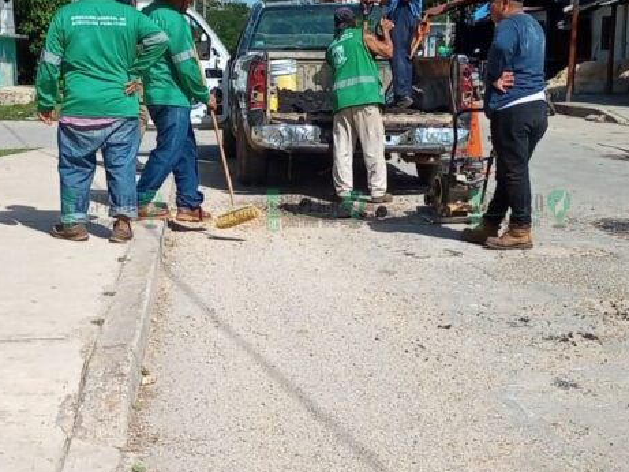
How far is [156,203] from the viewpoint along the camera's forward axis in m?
10.2

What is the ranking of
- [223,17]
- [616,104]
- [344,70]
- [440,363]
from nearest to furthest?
[440,363] → [344,70] → [616,104] → [223,17]

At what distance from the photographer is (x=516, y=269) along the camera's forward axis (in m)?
7.94

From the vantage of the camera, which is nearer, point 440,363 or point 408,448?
point 408,448

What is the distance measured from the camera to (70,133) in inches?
313

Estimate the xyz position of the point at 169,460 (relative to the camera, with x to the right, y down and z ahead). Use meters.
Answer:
(-0.55, 0.86, 4.54)

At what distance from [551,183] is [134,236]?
5.69m

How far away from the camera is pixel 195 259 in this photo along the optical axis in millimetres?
8375

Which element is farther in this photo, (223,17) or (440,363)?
(223,17)

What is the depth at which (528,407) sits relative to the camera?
5102 millimetres

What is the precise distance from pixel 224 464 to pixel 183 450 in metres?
0.23

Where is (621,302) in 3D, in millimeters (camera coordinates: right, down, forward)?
(1877, 407, 6978)

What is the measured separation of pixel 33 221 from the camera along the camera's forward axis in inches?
347

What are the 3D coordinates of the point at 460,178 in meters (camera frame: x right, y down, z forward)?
(1.23, -0.49, 9.74)

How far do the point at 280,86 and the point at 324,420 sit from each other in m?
6.38

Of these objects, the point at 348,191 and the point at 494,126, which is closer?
the point at 494,126

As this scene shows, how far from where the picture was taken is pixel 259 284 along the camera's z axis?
7.57m

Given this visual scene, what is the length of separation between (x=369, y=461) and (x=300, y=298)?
273 cm

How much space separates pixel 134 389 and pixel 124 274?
190 centimetres

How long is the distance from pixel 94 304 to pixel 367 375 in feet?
5.31

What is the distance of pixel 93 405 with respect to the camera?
487 centimetres

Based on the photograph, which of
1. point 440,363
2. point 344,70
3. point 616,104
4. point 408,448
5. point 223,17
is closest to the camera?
point 408,448

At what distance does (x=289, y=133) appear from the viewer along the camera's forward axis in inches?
419
